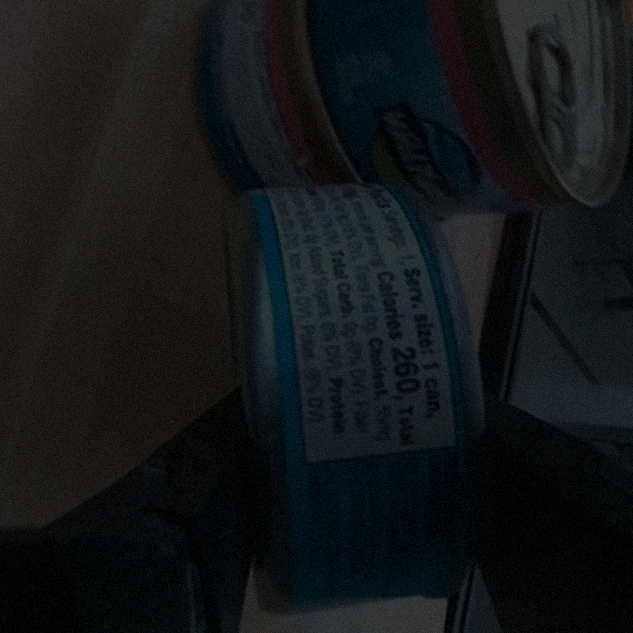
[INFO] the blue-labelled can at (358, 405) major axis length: 7.0 cm
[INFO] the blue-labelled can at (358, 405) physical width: 3.5 cm
